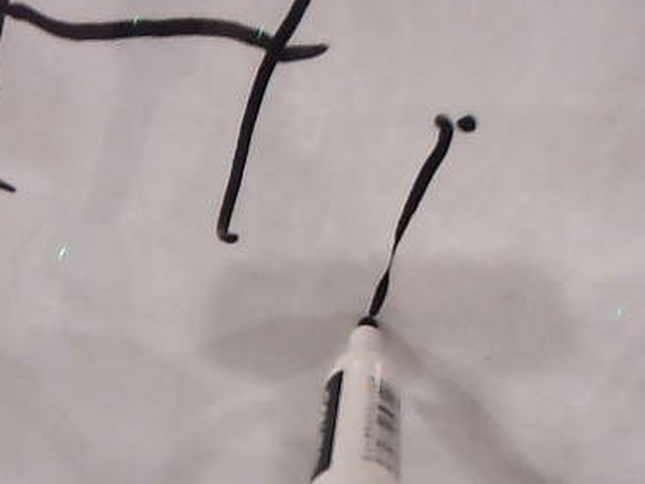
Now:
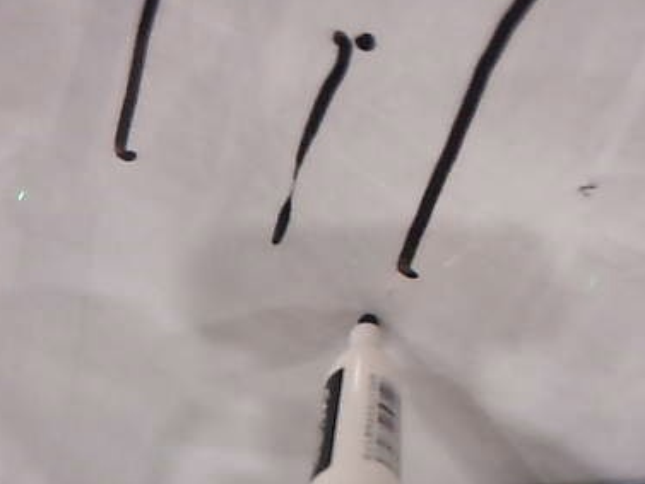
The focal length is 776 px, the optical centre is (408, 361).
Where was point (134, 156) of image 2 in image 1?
[236, 238]
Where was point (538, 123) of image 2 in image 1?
[639, 194]
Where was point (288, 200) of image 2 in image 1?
[386, 274]
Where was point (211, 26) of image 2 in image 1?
[316, 114]
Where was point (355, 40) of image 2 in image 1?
[456, 122]
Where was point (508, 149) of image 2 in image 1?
[609, 219]
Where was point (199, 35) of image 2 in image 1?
[304, 122]
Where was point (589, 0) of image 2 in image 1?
out of view
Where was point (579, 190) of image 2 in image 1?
out of view
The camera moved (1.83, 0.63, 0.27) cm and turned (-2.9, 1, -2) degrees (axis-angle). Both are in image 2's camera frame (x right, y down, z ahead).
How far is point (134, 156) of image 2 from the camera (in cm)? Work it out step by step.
Match in image 1: (236, 238)
Lens distortion: small
Without the rotation = (236, 238) rotated by (2.9, -1, 2) degrees = (225, 191)
Disparity in x = 225 - 134 = 91 px
Pixels from centre = 225 - 408 = -183 px
Depth = (focal length * move right - pixels from centre * move ahead) / disparity = (776 * 1.83 - (-183) * 0.27) / 91 = (1420.08 - (-49.41)) / 91 = 1469.49 / 91 = 16.1 cm
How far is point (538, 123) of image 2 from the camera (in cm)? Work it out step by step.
Match in image 1: (639, 194)
Lens distortion: small
Without the rotation = (639, 194) rotated by (2.9, -1, 2) degrees = (633, 161)
Disparity in x = 633 - 538 = 95 px
Pixels from centre = 633 - 408 = 225 px
Depth = (focal length * move right - pixels from centre * move ahead) / disparity = (776 * 1.83 - 225 * 0.27) / 95 = (1420.08 - 60.75) / 95 = 1359.33 / 95 = 14.3 cm
